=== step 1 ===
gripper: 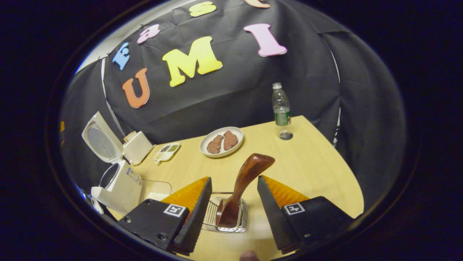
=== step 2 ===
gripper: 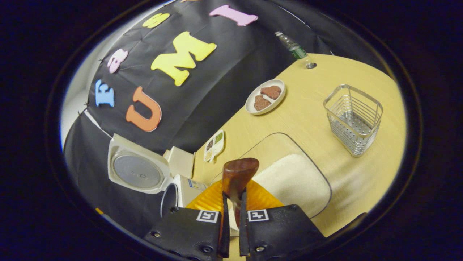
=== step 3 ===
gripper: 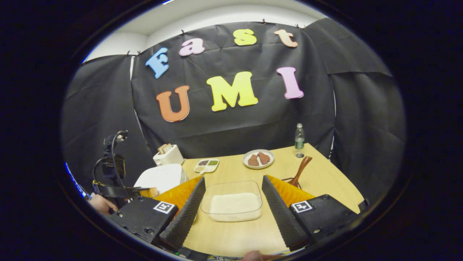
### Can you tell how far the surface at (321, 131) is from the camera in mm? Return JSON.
{"result_mm": 812}

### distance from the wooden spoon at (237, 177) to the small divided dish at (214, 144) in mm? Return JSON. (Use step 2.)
{"result_mm": 517}

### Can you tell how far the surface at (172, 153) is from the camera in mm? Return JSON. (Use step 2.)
{"result_mm": 583}

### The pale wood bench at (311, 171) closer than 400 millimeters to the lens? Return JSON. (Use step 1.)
{"result": true}

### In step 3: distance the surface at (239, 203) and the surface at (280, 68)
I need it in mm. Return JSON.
{"result_mm": 1021}

